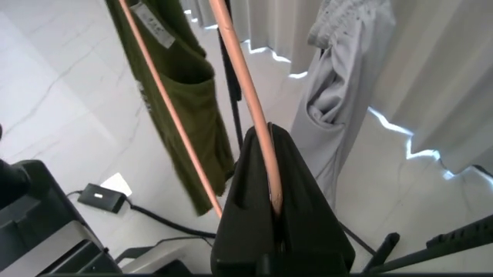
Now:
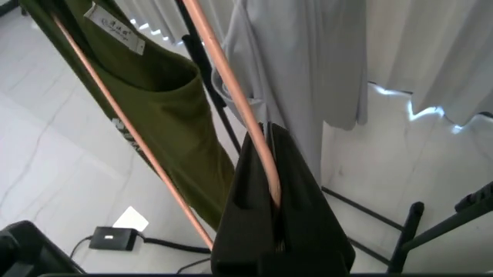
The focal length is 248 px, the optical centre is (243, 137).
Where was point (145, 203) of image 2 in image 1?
[139, 172]
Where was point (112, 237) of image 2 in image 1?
[101, 196]
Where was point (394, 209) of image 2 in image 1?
[371, 235]
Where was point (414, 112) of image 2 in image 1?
[412, 152]
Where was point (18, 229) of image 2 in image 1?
[30, 166]
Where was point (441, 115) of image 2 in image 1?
[436, 158]
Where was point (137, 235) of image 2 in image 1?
[125, 200]
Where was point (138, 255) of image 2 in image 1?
[122, 219]
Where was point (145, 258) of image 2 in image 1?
[128, 224]
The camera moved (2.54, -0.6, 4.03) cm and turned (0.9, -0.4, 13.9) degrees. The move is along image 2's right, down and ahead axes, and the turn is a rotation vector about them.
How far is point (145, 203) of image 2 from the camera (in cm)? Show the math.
In image 1: (139, 172)
Lens distortion: small
Corrected for the turn = (139, 172) rotated by (-0.9, 0.4, -13.9) degrees = (153, 200)
Shift in x = 153 − 145 = 8 px, too small to triangulate
Estimated depth ≈ 126.8 cm
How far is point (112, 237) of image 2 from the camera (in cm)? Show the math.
In image 1: (101, 196)
Lens distortion: small
Corrected for the turn = (101, 196) rotated by (-0.9, 0.4, -13.9) degrees = (121, 232)
Shift in x = 121 − 112 = 9 px, too small to triangulate
Estimated depth ≈ 113.4 cm
